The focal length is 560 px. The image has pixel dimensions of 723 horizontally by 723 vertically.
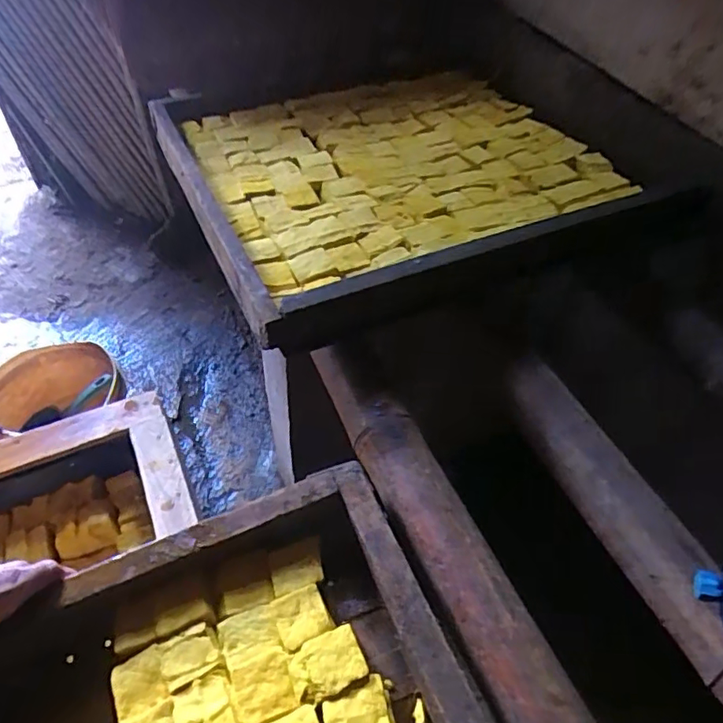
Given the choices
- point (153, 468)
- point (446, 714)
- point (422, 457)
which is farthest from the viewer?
point (153, 468)

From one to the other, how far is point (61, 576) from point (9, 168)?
5.783ft

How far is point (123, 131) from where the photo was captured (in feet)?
4.402

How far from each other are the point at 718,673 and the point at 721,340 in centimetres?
39.7

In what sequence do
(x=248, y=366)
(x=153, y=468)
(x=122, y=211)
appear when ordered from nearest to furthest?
(x=153, y=468) → (x=248, y=366) → (x=122, y=211)

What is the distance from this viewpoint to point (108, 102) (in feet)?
4.255

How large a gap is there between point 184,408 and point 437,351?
797 mm

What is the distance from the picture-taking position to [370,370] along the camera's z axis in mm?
654

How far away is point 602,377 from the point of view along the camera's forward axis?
2.355ft

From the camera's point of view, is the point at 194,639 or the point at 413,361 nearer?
the point at 194,639

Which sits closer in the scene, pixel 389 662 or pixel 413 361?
pixel 389 662

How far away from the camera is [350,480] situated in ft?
1.608

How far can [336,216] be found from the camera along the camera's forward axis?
0.680 meters

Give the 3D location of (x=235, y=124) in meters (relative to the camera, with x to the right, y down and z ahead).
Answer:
(-0.190, -0.359, 0.850)

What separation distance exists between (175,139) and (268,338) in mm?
386

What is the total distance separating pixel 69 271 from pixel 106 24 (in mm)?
662

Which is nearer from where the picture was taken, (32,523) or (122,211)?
(32,523)

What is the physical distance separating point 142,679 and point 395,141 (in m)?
0.753

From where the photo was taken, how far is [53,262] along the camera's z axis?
151.9cm

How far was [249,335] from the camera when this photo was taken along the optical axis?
1.372m

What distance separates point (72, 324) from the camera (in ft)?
4.578

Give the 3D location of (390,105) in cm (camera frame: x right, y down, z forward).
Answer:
(4.6, -41.3, 90.6)

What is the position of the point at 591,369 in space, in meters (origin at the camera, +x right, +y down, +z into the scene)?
(0.289, 0.010, 0.707)
